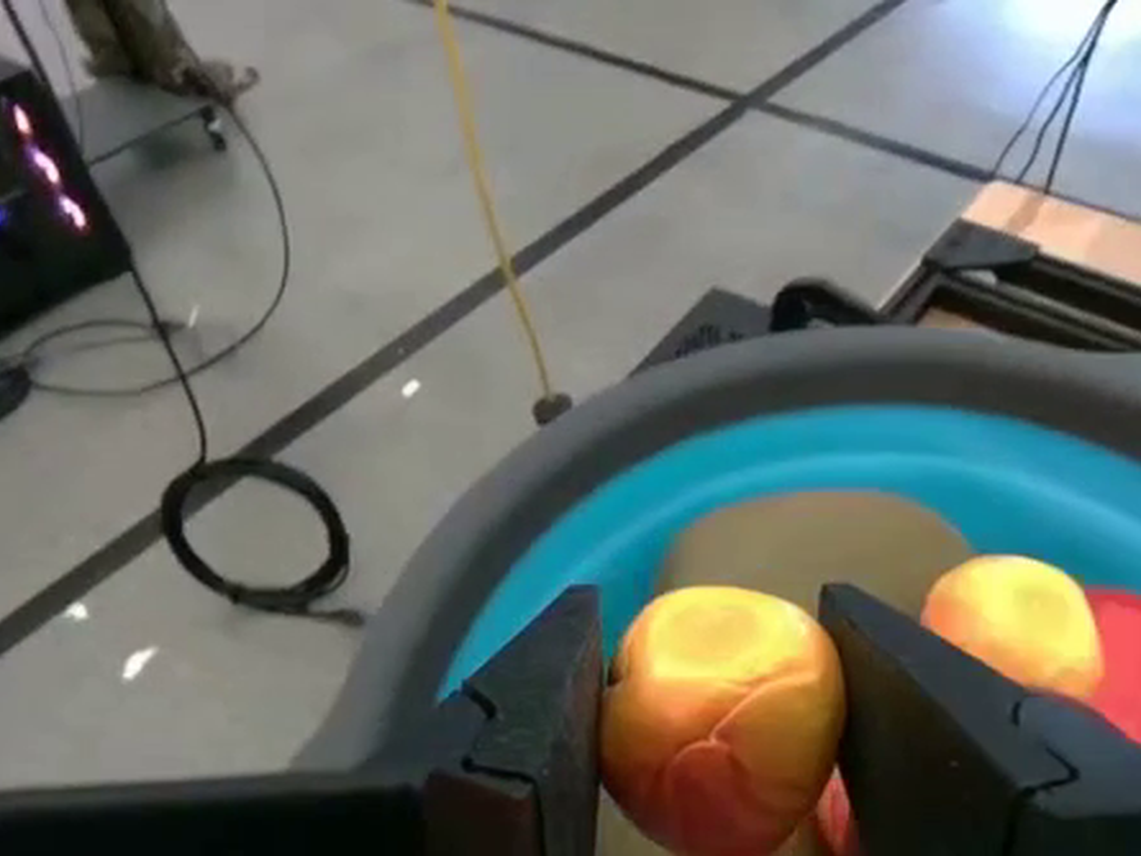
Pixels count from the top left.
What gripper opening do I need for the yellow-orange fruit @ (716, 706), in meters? roughly 0.026 meters
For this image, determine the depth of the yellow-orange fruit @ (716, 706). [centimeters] roughly 8.9 centimeters
